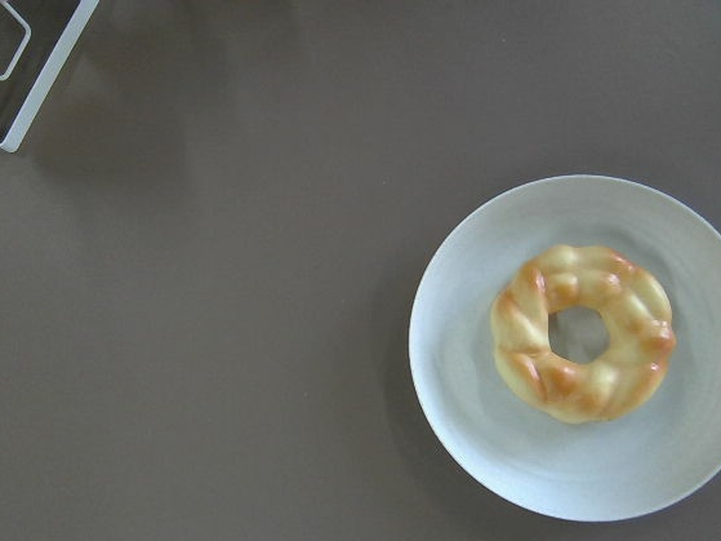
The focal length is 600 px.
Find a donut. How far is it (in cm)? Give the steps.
Position in the image: (595, 278)
Endpoints: (507, 285), (660, 384)
Span in pixels = sqrt((660 - 507)^2 + (384 - 285)^2) = 182 px
Real span ≈ 10.1 cm
Distance from the camera = focal length * real span / span in pixels = 600 * 10.1 / 182 = 33.3 cm
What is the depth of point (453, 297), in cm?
38.0
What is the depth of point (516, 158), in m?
0.39
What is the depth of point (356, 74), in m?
0.41
